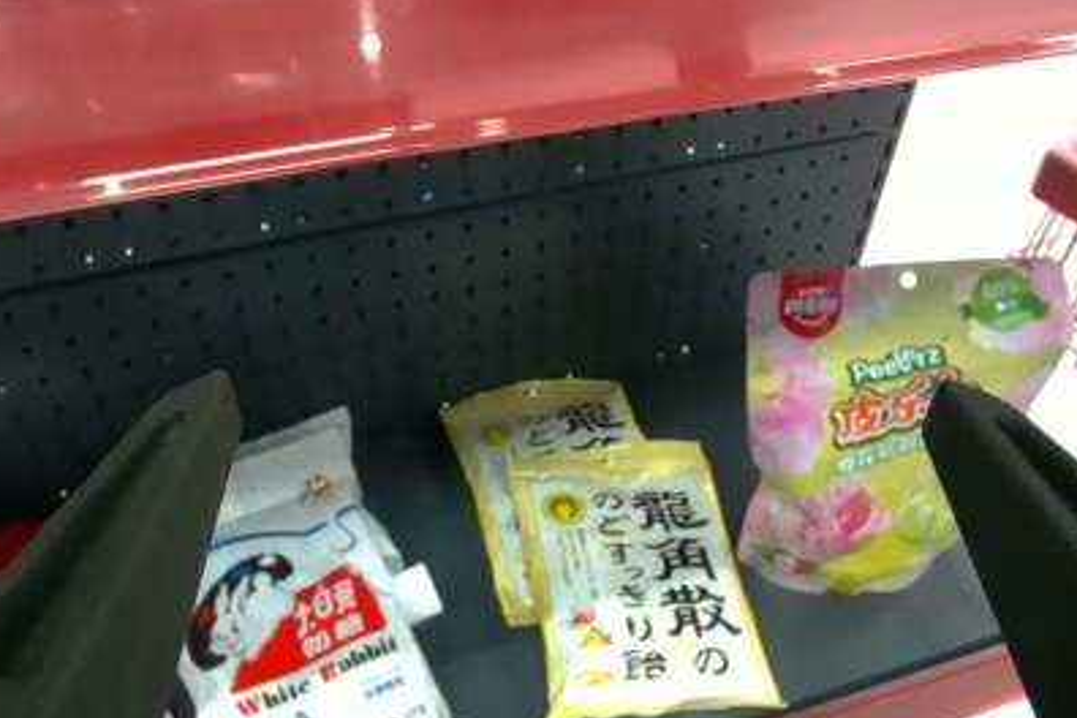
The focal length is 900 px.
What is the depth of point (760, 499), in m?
0.523
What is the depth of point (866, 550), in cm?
52.4
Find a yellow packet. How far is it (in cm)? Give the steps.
Location: (645, 613)
Opposite edges: (538, 597), (735, 570)
Apparent size = sqrt((735 - 538)^2 + (597 - 570)^2) = 199 px
True size ≈ 12.0 cm
Depth = focal length * true size / apparent size = 900 * 12.0 / 199 = 54.3 cm
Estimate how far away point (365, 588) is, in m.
0.498
